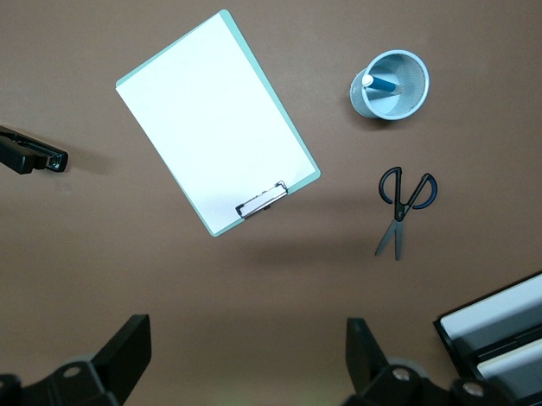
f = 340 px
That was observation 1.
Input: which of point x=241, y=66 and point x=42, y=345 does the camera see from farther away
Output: point x=42, y=345
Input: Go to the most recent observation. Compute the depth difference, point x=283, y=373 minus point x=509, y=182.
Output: 9.3cm
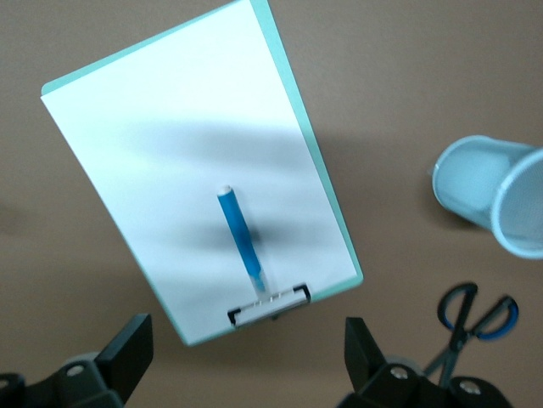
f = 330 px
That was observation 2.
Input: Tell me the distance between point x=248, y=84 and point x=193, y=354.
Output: 31.3cm
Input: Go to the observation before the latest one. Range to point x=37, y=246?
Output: 62.4cm
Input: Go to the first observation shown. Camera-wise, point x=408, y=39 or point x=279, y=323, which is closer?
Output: point x=408, y=39
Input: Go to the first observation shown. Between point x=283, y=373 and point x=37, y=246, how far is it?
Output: 52.5cm
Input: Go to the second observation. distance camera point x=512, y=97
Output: 32.3cm
